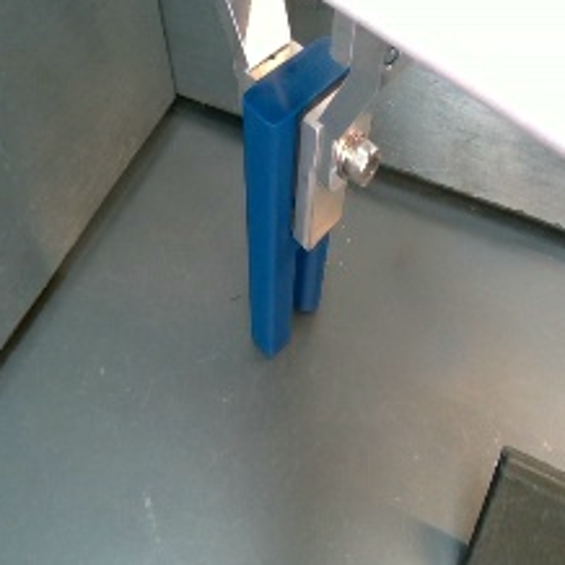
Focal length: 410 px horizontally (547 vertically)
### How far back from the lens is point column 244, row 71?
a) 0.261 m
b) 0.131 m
b

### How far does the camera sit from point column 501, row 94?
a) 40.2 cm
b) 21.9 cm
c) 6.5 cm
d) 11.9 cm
c

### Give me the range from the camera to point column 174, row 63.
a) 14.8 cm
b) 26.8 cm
b

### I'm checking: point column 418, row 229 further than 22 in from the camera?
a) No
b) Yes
a

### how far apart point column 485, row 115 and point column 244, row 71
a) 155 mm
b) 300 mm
a

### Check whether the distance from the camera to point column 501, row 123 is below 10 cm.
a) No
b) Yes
a

